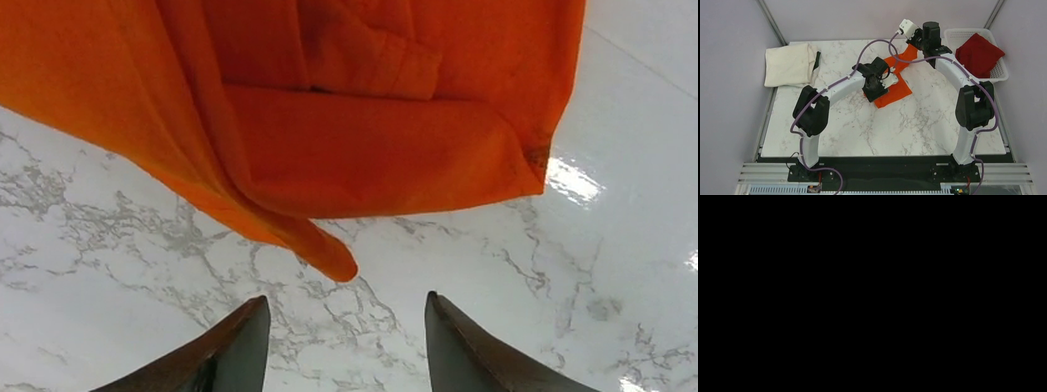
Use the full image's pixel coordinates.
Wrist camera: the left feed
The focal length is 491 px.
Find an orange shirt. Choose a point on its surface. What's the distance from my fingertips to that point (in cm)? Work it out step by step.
Where the fingertips would meet: at (345, 306), depth ≈ 14.9 cm
Orange shirt: at (343, 131), depth ≈ 14.1 cm
Forward = object depth - fingertip depth = 14.1 - 14.9 = -0.8 cm
Right of the fingertips ≈ 0.0 cm
Down from the fingertips ≈ -5.1 cm
Total distance = sqrt(forward^2 + right^2 + down^2) = sqrt((-0.8)^2 + 0.0^2 + (-5.1)^2) = 5.2 cm
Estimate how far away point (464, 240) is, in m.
0.193
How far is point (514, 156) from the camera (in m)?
0.158
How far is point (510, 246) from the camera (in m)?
0.191
